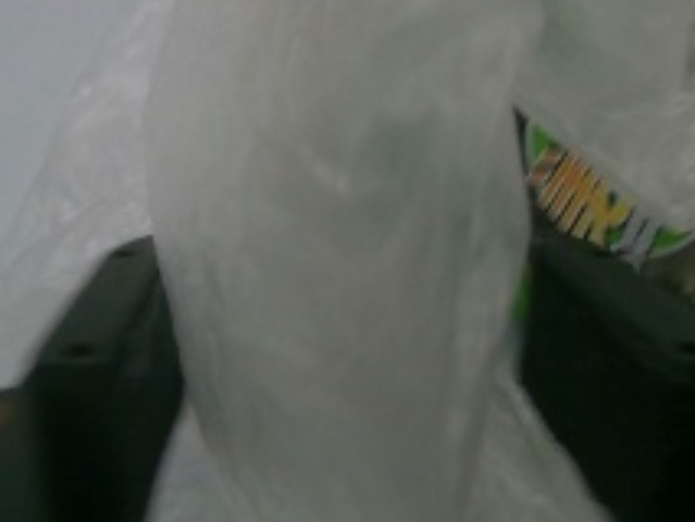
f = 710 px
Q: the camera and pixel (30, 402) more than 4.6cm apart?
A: yes
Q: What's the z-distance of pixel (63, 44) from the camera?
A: 16.9cm
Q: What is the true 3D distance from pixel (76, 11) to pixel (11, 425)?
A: 13.7cm
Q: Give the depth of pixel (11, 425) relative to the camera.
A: 6.6cm
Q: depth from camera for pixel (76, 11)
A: 17.2cm
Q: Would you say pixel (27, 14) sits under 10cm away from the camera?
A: no
